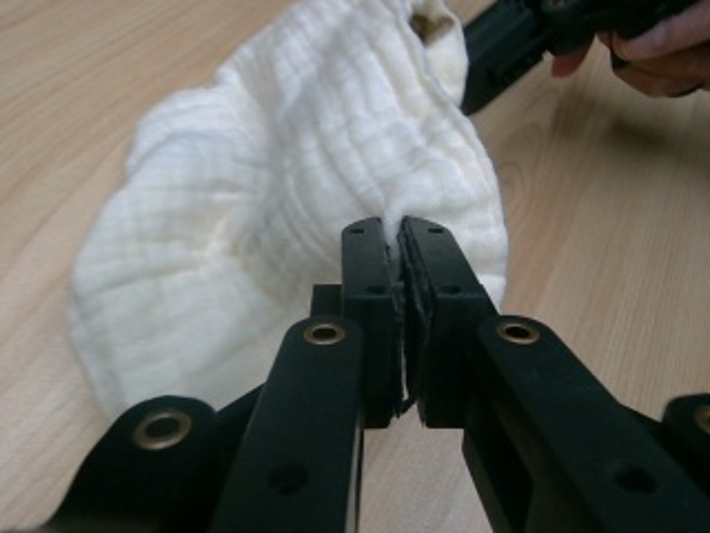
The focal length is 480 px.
**Question:** Who's farther from the camera here, pixel (36, 101) or pixel (433, 345)?
**Answer:** Pixel (36, 101)

**Question:** Pixel (21, 403) or pixel (14, 196), which one's closer?
**Answer:** Pixel (21, 403)

**Question:** What's the distance from my viewpoint to pixel (227, 36)? Roughly is fine.
**Answer:** 23 cm

**Question:** What's the depth to pixel (74, 358)? Roughly is fine.
**Answer:** 14 cm

